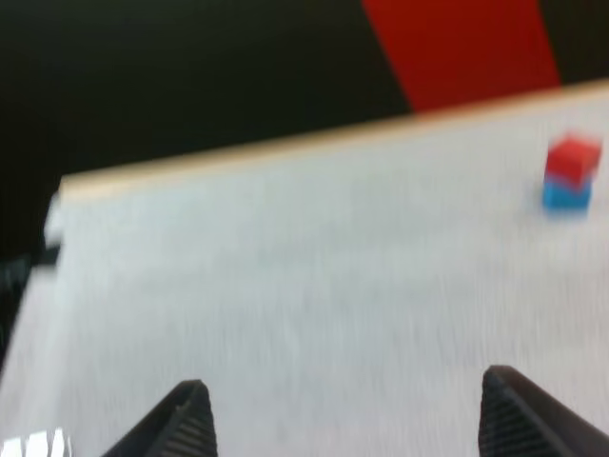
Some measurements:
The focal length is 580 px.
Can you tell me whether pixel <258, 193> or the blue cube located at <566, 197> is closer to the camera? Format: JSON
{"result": "blue cube located at <566, 197>"}

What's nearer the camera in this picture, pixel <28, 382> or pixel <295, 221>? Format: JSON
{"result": "pixel <28, 382>"}

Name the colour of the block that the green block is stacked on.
There's no green block; the top one is red.

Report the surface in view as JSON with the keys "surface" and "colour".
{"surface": "tabletop", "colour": "light grey"}

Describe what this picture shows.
A blurry view past two dark gripper fingers shows a pale tabletop with a red block on top of a blue one near its right side, and a dark background with a red patch beyond.

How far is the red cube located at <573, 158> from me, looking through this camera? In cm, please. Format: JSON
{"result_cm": 57.6}

